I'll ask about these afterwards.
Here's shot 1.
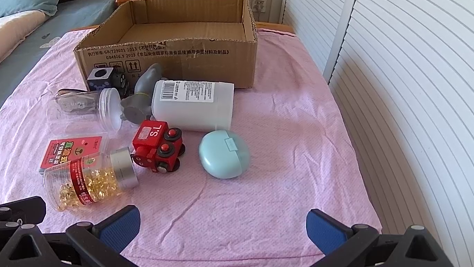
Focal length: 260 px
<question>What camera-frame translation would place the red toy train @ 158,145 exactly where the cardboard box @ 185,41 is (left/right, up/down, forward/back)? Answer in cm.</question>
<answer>1.9 cm right, 12.7 cm up, 3.9 cm forward.</answer>
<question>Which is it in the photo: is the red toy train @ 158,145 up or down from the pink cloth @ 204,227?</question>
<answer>Up.</answer>
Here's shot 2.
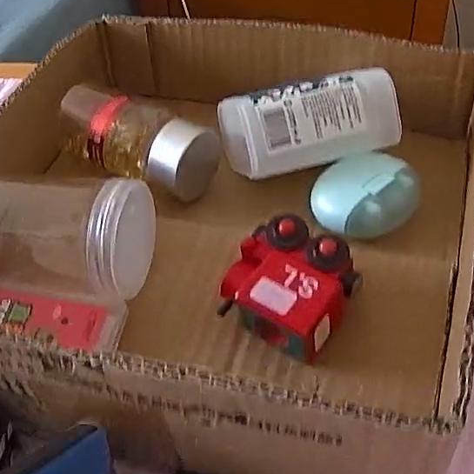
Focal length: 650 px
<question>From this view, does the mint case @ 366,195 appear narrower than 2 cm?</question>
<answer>No.</answer>
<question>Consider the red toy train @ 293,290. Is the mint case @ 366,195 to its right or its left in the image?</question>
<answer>Right.</answer>
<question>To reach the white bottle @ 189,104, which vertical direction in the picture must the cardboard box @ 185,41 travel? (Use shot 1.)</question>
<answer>Down.</answer>
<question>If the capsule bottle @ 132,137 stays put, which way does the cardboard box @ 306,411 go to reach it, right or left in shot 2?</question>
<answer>Left.</answer>
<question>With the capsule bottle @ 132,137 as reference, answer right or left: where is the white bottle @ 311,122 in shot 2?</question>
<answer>Right.</answer>
